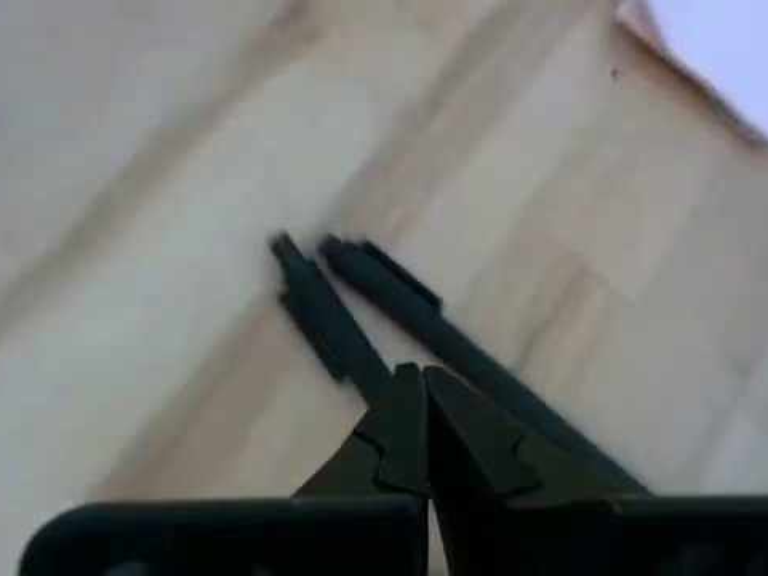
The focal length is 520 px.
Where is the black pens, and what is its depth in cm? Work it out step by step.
Location: (333, 312)
Edge pixels: (304, 335), (345, 307)
Size in pixels = √((345 - 304)² + (335 - 307)²) = 50 px
Actual size ≈ 1.3 cm
Depth = focal length · actual size / size in pixels = 520 · 1.3 / 50 = 13.5 cm
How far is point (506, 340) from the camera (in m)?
0.152
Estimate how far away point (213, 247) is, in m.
0.140
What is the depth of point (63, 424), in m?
0.128
